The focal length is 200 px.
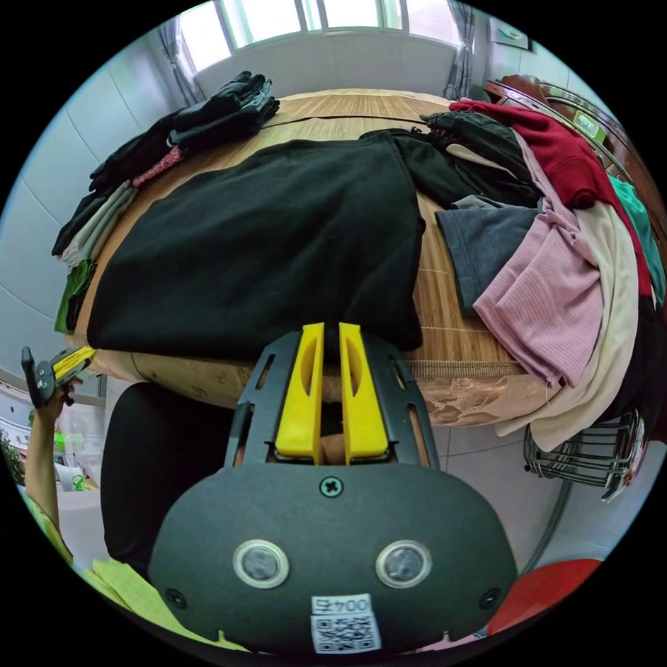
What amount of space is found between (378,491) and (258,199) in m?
0.337

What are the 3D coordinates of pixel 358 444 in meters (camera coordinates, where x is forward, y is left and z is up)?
(0.061, -0.008, -0.038)

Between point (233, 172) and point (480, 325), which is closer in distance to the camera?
point (480, 325)

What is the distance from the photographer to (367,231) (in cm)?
19.5

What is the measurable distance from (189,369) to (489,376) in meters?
0.365

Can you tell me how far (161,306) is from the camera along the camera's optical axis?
0.214 meters

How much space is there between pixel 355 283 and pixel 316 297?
40 mm

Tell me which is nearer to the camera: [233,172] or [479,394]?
[479,394]

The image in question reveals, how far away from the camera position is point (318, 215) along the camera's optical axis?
0.216 meters

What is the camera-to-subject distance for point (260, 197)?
0.243 metres

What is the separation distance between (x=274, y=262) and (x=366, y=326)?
0.128 metres

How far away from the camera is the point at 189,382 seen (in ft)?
0.787

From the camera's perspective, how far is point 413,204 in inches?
7.73

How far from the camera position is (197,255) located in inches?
8.92

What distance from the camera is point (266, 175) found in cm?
27.1

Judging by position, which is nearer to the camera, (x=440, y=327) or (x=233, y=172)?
(x=440, y=327)

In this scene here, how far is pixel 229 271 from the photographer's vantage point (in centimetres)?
21.4

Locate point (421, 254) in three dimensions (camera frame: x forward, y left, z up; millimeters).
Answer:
(224, -111, 100)

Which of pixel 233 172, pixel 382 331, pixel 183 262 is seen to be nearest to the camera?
pixel 382 331

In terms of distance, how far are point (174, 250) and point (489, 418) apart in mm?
542

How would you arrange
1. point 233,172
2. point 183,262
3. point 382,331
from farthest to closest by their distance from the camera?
1. point 233,172
2. point 183,262
3. point 382,331

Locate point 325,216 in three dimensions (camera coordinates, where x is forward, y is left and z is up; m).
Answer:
(0.214, 0.010, 0.141)

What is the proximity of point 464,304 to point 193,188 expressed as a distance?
55.6cm
